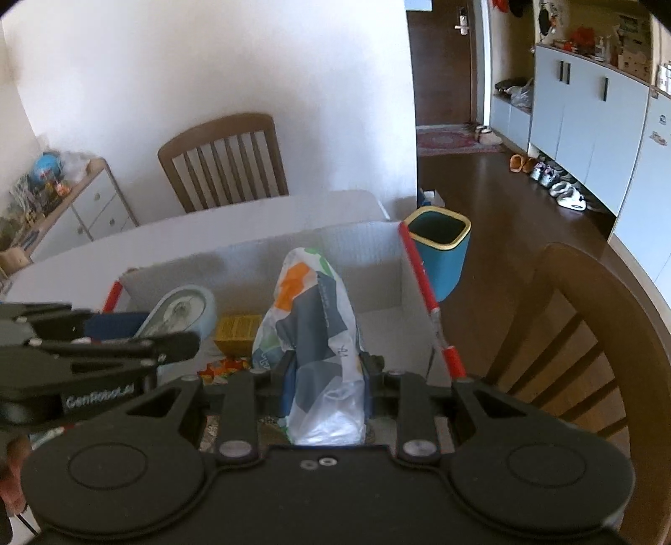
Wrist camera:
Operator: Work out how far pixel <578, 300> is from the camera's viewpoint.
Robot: about 12 inches
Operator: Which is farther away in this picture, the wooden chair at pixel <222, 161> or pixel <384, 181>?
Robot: pixel <384, 181>
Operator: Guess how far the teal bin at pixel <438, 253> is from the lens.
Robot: about 41 inches
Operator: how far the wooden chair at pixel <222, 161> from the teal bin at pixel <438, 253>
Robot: about 34 inches
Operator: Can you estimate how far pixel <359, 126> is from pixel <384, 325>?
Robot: about 40 inches
